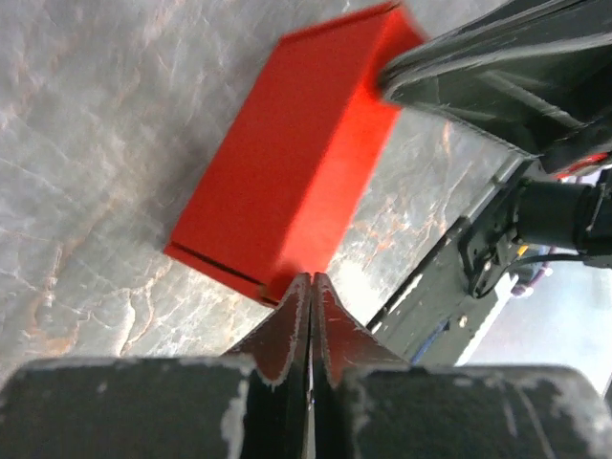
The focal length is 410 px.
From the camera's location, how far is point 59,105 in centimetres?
16.7

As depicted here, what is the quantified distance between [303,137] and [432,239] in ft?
0.682

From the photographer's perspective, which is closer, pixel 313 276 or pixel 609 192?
pixel 313 276

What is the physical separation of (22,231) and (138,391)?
16.5 cm

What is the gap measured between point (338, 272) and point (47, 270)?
0.166 m

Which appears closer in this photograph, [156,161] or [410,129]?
[156,161]

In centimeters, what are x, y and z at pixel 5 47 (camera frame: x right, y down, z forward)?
(-11.1, -6.7, 15.4)

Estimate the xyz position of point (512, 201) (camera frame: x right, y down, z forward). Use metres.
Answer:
(0.198, -0.027, 0.392)

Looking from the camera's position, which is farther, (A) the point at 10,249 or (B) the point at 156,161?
(B) the point at 156,161

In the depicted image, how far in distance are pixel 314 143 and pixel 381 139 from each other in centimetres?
2.8

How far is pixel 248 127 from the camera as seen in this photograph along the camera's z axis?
0.663ft

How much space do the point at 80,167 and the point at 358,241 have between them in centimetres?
17.4

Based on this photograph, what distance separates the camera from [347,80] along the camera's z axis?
16.3 cm

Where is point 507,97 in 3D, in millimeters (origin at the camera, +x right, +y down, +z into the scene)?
(80, -52, 161)

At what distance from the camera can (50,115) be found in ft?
0.542

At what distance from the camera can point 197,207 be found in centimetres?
19.8

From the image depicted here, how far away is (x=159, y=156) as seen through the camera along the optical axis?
19.4 centimetres

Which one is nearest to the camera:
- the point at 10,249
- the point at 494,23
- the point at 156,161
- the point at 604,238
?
the point at 494,23

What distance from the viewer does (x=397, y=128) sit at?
0.969 feet

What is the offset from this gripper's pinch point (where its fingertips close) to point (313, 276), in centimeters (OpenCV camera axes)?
(0.1, -0.1, 0.6)

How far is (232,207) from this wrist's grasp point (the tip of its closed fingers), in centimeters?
5.2

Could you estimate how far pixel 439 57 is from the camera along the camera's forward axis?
0.145 m

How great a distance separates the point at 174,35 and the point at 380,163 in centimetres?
15.5

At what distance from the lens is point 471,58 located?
0.461 feet

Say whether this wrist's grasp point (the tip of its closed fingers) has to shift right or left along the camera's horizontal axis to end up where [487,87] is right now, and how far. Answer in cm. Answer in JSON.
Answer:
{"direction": "right", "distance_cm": 6.7}

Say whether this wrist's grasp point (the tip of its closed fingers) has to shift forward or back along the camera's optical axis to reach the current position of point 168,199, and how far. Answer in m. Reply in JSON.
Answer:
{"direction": "forward", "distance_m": 0.050}

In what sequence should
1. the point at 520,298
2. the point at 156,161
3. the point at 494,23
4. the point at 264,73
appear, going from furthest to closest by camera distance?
the point at 520,298 → the point at 264,73 → the point at 156,161 → the point at 494,23
